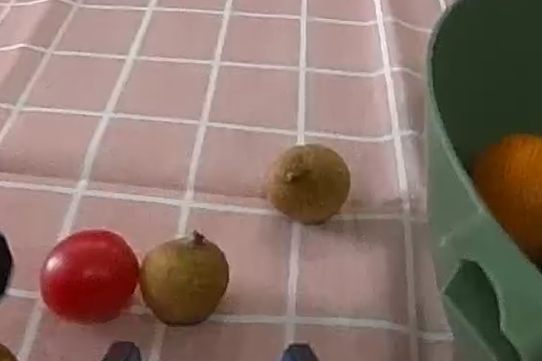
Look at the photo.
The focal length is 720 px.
(1) From this camera angle, which side of the brown fruit near (184, 277) should you avoid searching to find the red cherry tomato near (89, 277): right or left?
Solution: right
(2) Suppose an object were set at the exact midpoint of the red cherry tomato near (89, 277) and the brown fruit near (184, 277). Would it show up right of the red cherry tomato near (89, 277) in the image?
Solution: yes
